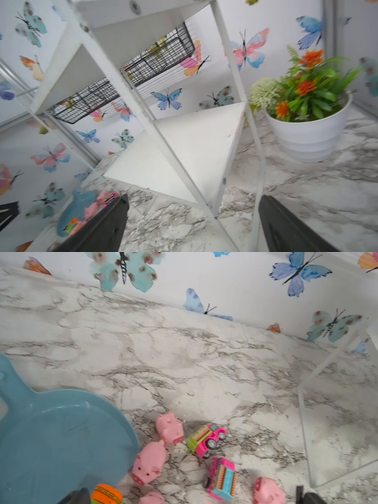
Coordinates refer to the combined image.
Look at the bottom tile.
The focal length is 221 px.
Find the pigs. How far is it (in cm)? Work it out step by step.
Pixel: (148, 463)
Edge pixels: (137, 456), (162, 467)
Apparent size = √((162 - 137)² + (467 - 456)²) = 27 px
True size ≈ 3.2 cm
Depth = focal length · true size / apparent size = 221 · 3.2 / 27 = 26.2 cm
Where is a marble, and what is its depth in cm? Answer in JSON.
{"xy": [179, 365], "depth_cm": 39.3}
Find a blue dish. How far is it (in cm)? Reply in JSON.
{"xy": [49, 447], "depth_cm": 24.4}
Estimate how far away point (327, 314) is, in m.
0.568
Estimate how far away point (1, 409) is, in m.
0.254
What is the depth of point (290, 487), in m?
0.321
